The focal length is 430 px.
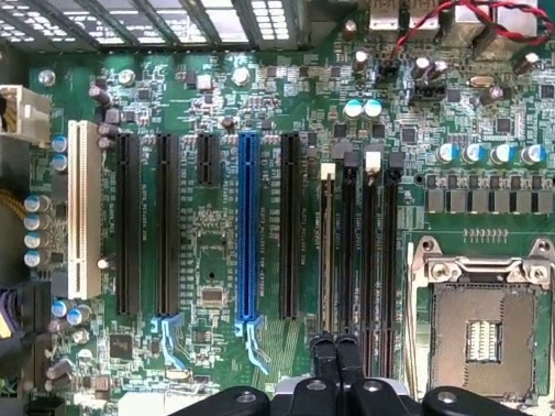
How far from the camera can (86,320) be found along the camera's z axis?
0.224m

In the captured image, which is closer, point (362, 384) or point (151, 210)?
point (362, 384)

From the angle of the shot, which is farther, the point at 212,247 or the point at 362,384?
the point at 212,247

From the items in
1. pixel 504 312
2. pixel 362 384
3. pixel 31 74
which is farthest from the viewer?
pixel 31 74

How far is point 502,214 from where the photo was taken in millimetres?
204

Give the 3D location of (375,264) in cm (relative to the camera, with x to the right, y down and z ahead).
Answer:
(4.8, 2.8, 20.7)

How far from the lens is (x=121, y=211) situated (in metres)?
0.214

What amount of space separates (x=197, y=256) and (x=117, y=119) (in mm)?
79

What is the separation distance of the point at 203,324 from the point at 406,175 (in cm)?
12.5

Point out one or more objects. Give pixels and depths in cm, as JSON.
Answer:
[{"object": "motherboard", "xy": [223, 159], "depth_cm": 21.9}]

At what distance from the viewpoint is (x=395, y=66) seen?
0.633 feet

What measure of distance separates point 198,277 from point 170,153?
6.3 cm

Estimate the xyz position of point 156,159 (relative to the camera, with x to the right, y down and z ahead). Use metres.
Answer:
(-0.060, -0.024, 0.222)

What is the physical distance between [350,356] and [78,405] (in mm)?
164

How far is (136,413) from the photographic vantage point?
0.212 m

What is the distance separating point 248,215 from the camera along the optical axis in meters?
0.211

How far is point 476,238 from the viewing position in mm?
205

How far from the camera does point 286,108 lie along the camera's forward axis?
0.217 meters
